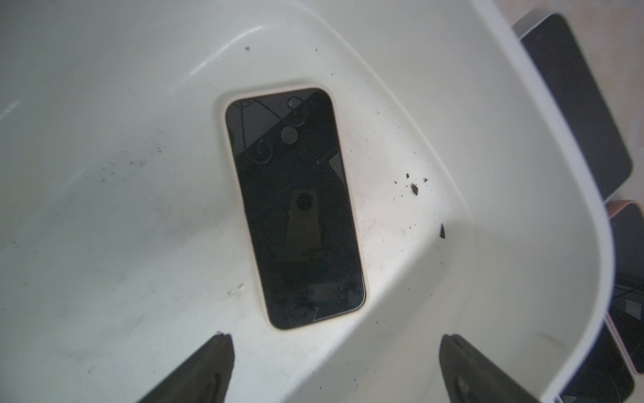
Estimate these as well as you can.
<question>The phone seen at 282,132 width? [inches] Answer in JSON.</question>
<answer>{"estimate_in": 2.8}</answer>
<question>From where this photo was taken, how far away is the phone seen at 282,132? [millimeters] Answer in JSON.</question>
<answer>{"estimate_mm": 148}</answer>
